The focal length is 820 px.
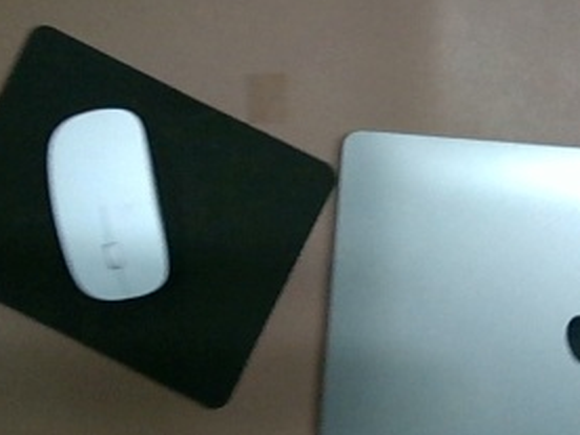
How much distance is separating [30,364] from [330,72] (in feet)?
0.821

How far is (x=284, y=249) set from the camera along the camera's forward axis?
0.490m

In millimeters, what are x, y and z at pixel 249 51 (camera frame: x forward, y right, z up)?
(488, -24, 99)

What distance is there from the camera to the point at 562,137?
461mm

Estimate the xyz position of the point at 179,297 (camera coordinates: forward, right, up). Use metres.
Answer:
(0.503, -0.063, -0.046)

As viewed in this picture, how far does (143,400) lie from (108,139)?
15.6 centimetres

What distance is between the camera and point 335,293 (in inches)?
19.01

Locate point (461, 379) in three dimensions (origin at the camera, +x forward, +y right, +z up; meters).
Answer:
(0.473, 0.100, -0.094)

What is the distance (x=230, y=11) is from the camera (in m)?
0.489

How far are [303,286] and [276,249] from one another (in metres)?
0.028

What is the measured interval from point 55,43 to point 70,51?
0.034 feet

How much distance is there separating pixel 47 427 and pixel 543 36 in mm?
376

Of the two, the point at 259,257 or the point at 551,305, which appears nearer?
the point at 551,305

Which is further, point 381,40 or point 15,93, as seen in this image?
point 15,93

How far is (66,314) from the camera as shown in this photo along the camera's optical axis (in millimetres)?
515

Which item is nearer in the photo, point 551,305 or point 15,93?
point 551,305

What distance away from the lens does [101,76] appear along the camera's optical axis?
0.503 metres

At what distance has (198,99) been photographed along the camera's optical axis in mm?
495

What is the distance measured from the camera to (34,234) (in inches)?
20.28

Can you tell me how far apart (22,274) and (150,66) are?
0.146 metres

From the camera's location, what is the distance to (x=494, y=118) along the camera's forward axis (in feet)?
1.531
